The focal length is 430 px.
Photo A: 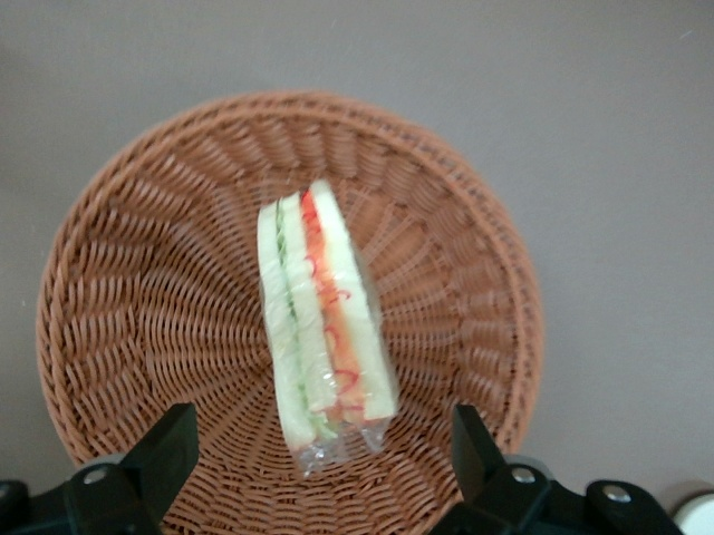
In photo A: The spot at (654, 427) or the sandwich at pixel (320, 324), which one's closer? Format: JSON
{"result": "sandwich at pixel (320, 324)"}
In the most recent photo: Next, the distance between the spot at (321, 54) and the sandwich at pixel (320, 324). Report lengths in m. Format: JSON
{"result_m": 0.191}
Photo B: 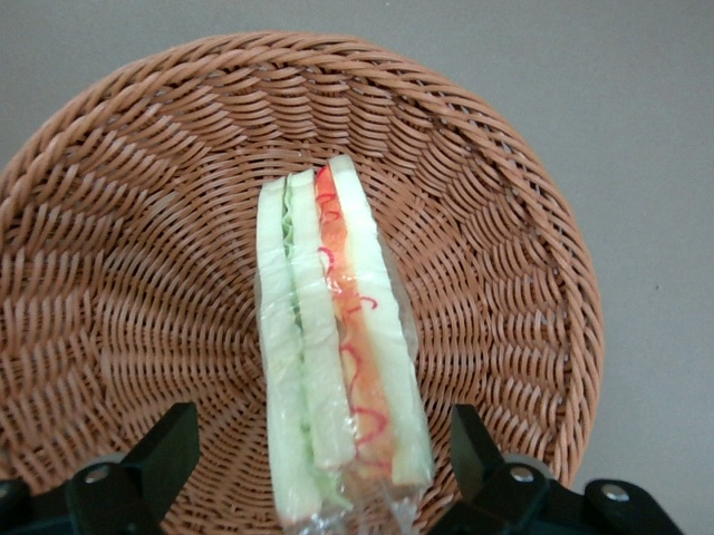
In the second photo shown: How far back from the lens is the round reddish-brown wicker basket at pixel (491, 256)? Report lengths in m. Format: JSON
{"result_m": 0.229}
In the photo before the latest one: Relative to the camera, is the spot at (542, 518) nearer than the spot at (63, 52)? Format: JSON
{"result": true}
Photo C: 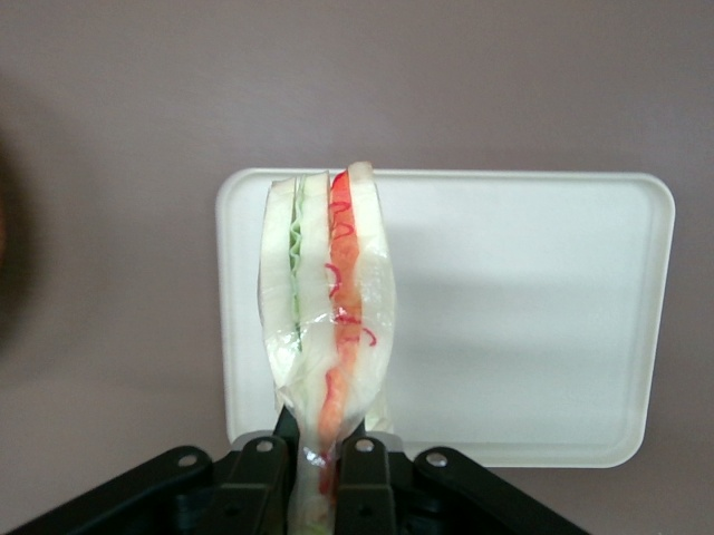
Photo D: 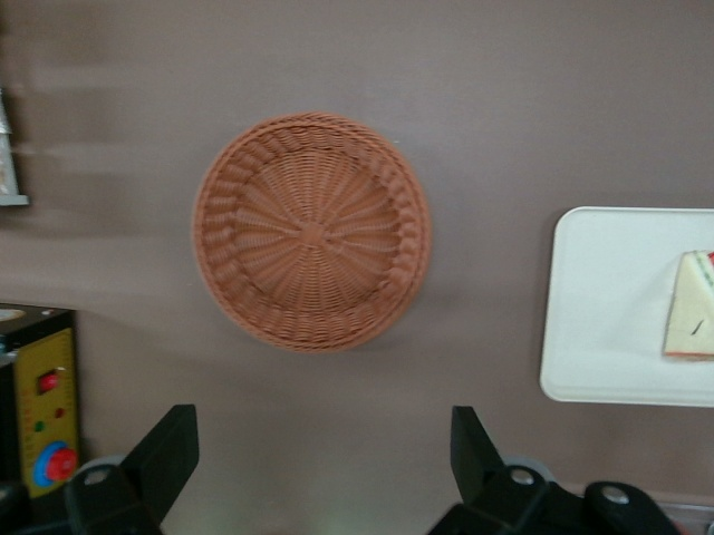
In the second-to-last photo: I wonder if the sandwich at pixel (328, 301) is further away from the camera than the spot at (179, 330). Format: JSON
{"result": false}
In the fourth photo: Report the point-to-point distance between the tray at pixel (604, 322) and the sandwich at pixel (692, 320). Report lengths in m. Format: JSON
{"result_m": 0.113}
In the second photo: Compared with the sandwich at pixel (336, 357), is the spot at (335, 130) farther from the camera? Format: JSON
{"result": true}
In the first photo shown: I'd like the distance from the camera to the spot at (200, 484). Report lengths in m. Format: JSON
{"result_m": 0.290}
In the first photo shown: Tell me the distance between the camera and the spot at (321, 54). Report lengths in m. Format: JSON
{"result_m": 0.286}
